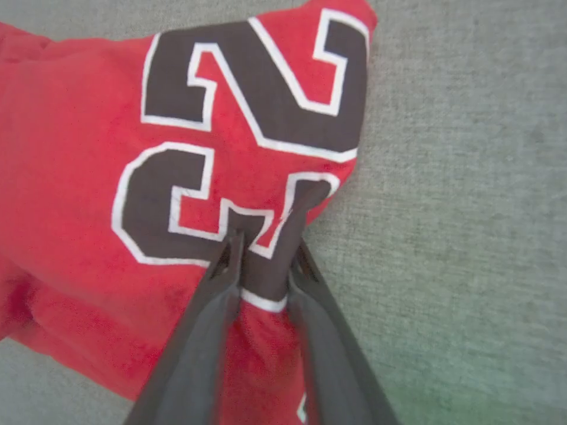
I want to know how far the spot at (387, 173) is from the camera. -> 95 millimeters
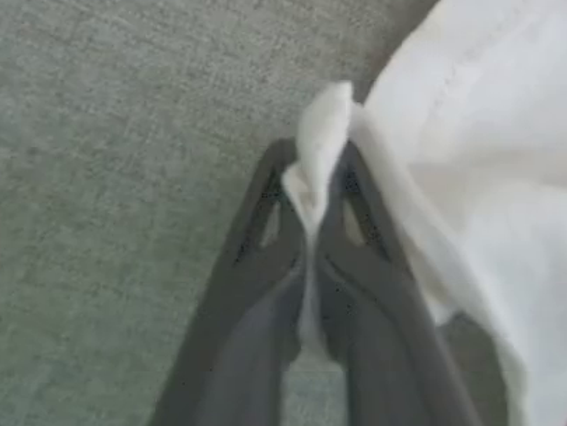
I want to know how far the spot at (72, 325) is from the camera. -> 112 millimeters
